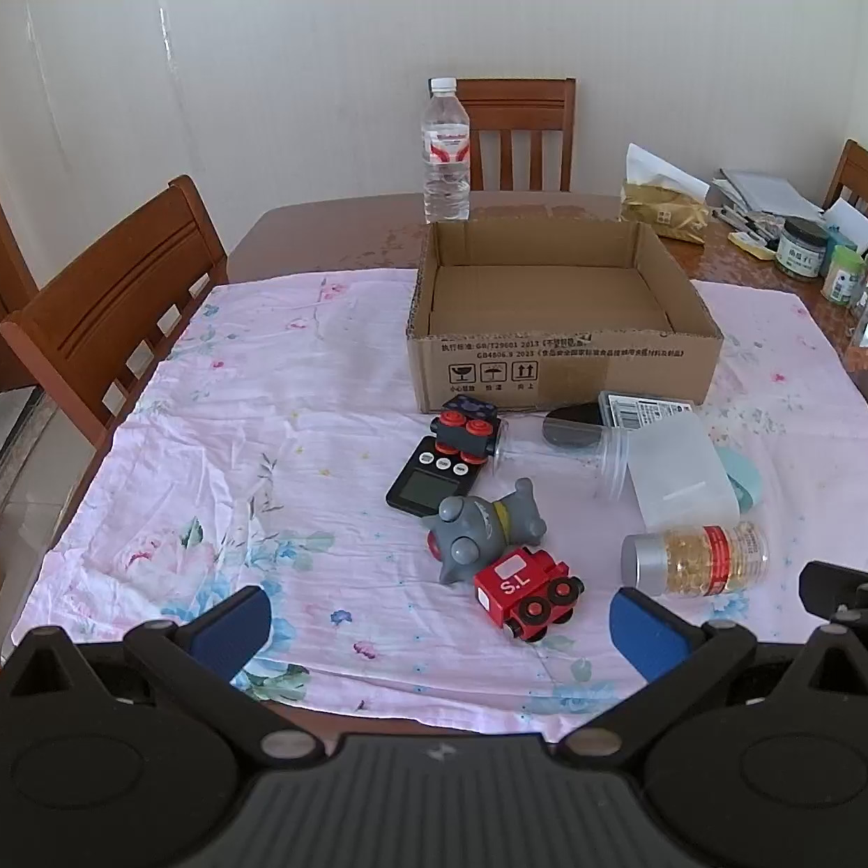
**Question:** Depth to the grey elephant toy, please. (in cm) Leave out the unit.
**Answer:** 30.7

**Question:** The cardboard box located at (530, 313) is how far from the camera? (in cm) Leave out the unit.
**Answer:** 50.0

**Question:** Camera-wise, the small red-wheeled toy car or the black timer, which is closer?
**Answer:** small red-wheeled toy car

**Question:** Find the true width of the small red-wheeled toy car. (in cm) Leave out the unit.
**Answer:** 5.5

